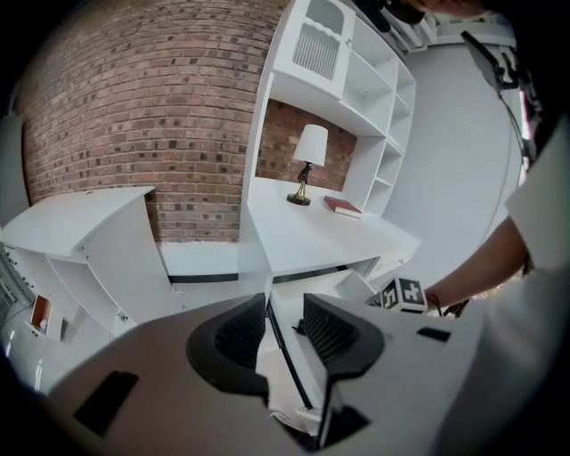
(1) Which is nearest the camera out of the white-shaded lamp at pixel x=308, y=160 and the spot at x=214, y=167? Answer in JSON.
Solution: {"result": "white-shaded lamp at pixel x=308, y=160"}
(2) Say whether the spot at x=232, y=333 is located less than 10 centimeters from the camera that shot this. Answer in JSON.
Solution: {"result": true}
